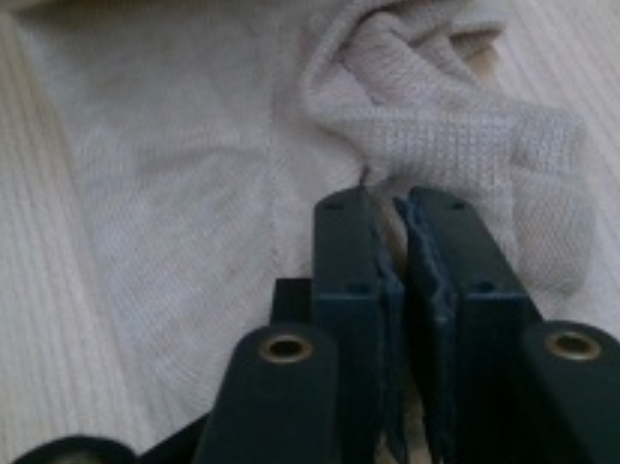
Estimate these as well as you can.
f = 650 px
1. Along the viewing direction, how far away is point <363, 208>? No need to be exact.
approx. 9 centimeters
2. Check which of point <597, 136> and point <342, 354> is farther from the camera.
point <597, 136>
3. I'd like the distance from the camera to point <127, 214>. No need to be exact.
approx. 12 centimeters
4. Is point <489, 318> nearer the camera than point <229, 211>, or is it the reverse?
point <489, 318>
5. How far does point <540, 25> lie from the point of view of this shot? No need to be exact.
approx. 13 centimeters
